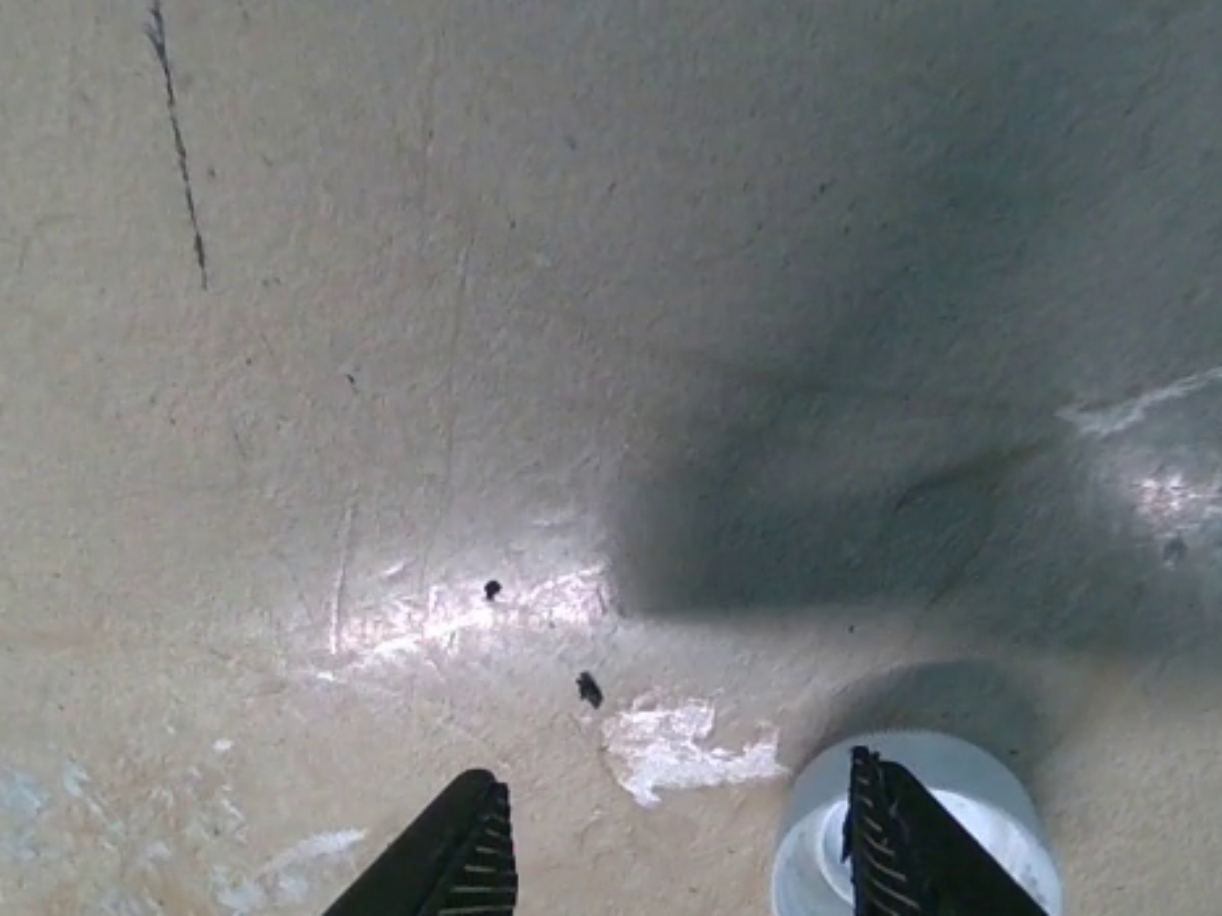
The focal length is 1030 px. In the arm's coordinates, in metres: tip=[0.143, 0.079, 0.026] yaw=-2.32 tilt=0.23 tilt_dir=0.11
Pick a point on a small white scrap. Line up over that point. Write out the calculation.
Small white scrap: at (694, 747)
Going straight down, the gripper lands at: (720, 679)
Error right in the image ~ -0.002 m
Error up in the image ~ -0.009 m
Image right, in the arm's axes = (cos(yaw), sin(yaw)) = (cos(-2.32), sin(-2.32)) = (-0.681, -0.732)
Image up, in the arm's axes = (-sin(yaw), cos(yaw)) = (0.732, -0.681)
Move = error right * image right + error up * image up = -0.002 * (-0.681, -0.732) + (-0.009) * (0.732, -0.681) = (-0.005, 0.008) m
Goal = tip + move = (0.143, 0.079) + (-0.005, 0.008) = (0.138, 0.087) m
Distance to move = sqrt((-0.005)**2 + 0.008**2) = 0.009 m
Lined up to begin with (within 0.02 m)? 0.009 < 0.02, so yes
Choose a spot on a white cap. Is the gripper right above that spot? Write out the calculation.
White cap: at (987, 789)
Going straight down, the gripper lands at: (720, 679)
Error right in the image ~ 0.030 m
Error up in the image ~ -0.007 m
Image right, in the arm's axes = (cos(yaw), sin(yaw)) = (cos(-2.32), sin(-2.32)) = (-0.681, -0.732)
Image up, in the arm's axes = (-sin(yaw), cos(yaw)) = (0.732, -0.681)
Move = error right * image right + error up * image up = 0.030 * (-0.681, -0.732) + (-0.007) * (0.732, -0.681) = (-0.026, -0.017) m
Goal = tip + move = (0.143, 0.079) + (-0.026, -0.017) = (0.117, 0.062) m
Distance to move = sqrt((-0.026)**2 + (-0.017)**2) = 0.031 m
Lined up (within 0.02 m)? 0.031 >= 0.02, so no
